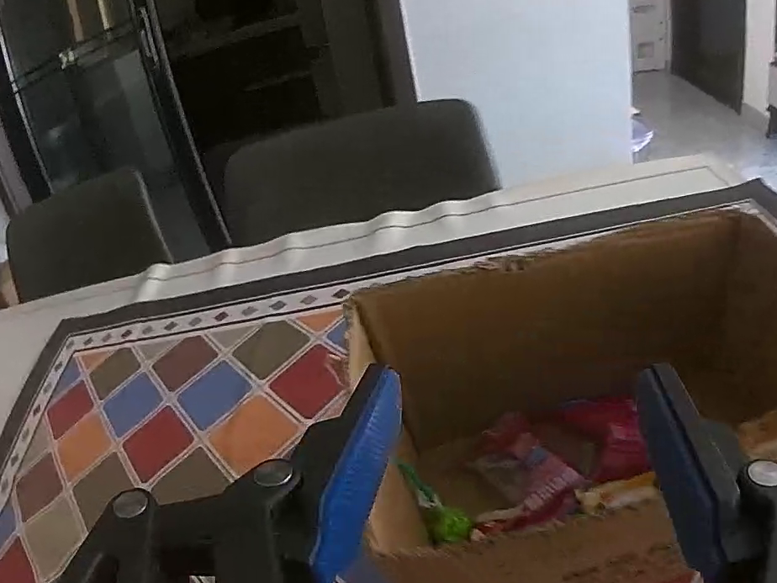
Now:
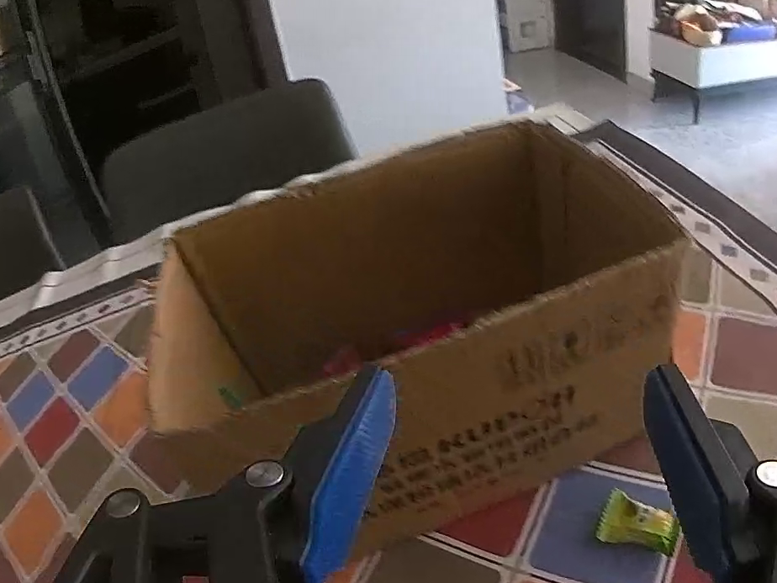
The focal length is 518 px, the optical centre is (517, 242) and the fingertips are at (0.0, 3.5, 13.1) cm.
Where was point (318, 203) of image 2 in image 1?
[520, 278]
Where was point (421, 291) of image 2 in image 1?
[602, 366]
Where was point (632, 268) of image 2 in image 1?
out of view
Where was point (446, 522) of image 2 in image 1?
out of view
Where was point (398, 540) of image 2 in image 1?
out of view
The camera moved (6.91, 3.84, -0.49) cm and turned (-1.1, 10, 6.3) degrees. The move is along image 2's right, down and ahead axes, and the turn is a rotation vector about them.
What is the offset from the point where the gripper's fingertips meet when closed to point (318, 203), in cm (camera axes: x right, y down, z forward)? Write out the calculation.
Match in image 1: (520, 278)
Lens distortion: too large to triangulate
Depth by eye: about 27.7 cm
Right of the camera: about -11.3 cm
Down from the camera: about -2.2 cm
Offset = (right, down, depth) - fingertips = (-11.3, -2.2, 27.7) - (0.0, 3.5, 13.1) = (-11.3, -5.7, 14.6) cm
Would the fingertips close on that exact spot? no
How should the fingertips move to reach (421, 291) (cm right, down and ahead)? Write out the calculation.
Match in image 1: (602, 366)
Lens distortion: small
With the camera's turn undone = (602, 366) rotated by (1.1, -10, -6.3) degrees = (523, 349)
Disparity in x = 523 - 421 = 102 px
Pixels from centre = 523 - 517 = 6 px
Depth = (focal length * move right - pixels from centre * move ahead) / disparity = (518 * 6.91 - 6 * (-0.49)) / 102 = (3579.38 - (-2.94)) / 102 = 3582.32 / 102 = 35.1 cm
Right of the camera = (x - centre x) * depth / focal length = (421 - 517) * 35.1 / 518 = -6.5 cm
Down from the camera = (y - centre y) * depth / focal length = (291 - 242) * 35.1 / 518 = 3.3 cm
Offset = (right, down, depth) - fingertips = (-6.5, 3.3, 35.1) - (0.0, 3.5, 13.1) = (-6.5, -0.2, 22.0) cm
Would the fingertips close on that exact spot? no
